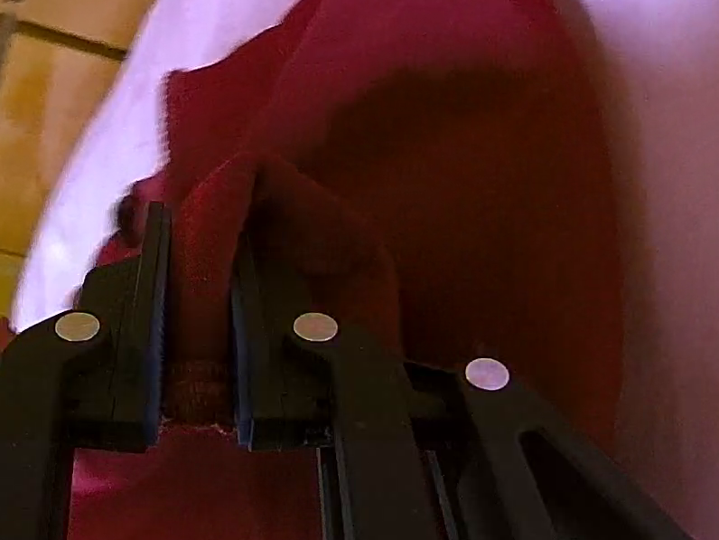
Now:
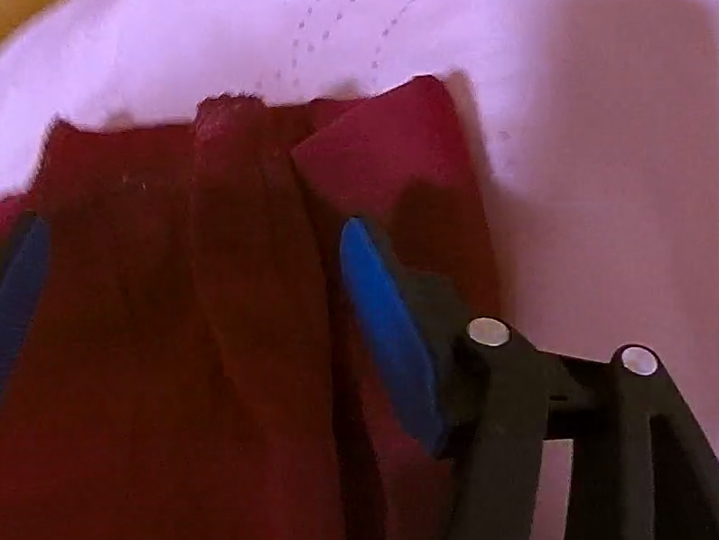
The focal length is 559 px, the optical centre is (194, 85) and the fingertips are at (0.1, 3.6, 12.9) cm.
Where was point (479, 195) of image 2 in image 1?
out of view
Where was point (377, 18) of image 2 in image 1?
out of view
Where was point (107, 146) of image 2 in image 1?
[218, 76]
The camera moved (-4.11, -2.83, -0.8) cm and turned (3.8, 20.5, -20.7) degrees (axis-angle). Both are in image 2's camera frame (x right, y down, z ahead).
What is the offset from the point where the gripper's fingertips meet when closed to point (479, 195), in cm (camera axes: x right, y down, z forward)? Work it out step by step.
Match in image 1: out of view, so can't triangulate
Depth ≈ 14.6 cm
Right of the camera ≈ 8.3 cm
Down from the camera ≈ 3.2 cm
From the fingertips = (right, down, depth) − fingertips = (8.3, 3.2, 14.6) − (0.1, 3.6, 12.9) = (8.2, -0.4, 1.7) cm
Between the fingers? no
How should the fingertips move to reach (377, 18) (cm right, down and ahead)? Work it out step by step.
Match in image 1: out of view, so can't triangulate
Depth ≈ 23.3 cm
Right of the camera ≈ 8.0 cm
Down from the camera ≈ -2.9 cm
From the fingertips = (right, down, depth) − fingertips = (8.0, -2.9, 23.3) − (0.1, 3.6, 12.9) = (7.9, -6.5, 10.4) cm
Between the fingers? no
